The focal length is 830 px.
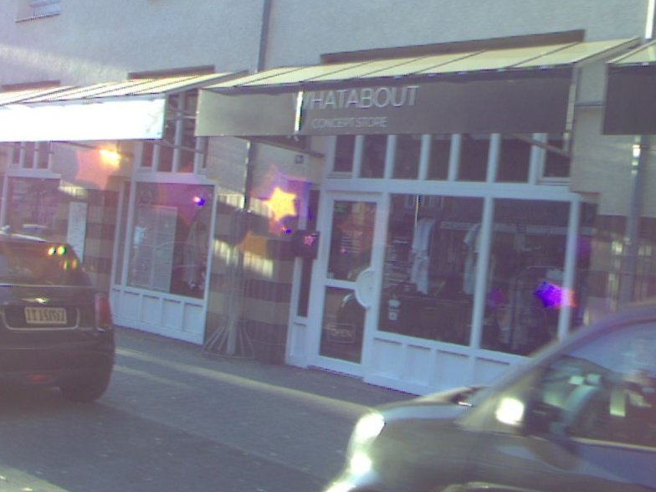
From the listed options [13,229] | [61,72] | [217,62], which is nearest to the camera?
[217,62]

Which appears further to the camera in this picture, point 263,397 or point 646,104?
point 263,397

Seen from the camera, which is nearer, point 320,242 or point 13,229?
point 320,242

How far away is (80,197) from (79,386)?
719 cm

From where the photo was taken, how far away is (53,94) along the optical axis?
48.0 ft

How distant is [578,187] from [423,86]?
68.6 inches

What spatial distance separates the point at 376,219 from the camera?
11466 mm

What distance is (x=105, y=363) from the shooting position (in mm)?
6958

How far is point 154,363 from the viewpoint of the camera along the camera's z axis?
10385 mm

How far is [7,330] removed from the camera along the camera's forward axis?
6.21 m

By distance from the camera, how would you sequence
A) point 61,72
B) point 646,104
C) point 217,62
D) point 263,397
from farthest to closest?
point 61,72 → point 217,62 → point 263,397 → point 646,104

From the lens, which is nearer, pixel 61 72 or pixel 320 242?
pixel 320 242

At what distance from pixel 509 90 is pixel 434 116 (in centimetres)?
72

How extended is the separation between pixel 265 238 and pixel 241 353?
1473mm

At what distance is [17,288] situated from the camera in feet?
25.3

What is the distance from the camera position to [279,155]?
378 inches

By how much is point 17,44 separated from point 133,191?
4.32 m

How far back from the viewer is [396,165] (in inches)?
377

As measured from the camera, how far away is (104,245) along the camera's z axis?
13.0m

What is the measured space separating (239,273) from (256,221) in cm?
67

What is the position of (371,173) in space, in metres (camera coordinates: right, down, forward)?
(0.61, -0.96, 11.41)

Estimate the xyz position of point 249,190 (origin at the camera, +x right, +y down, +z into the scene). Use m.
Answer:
(-0.98, -0.68, 10.63)

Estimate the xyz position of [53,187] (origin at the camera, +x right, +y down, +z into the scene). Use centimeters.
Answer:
(-468, -97, 1452)
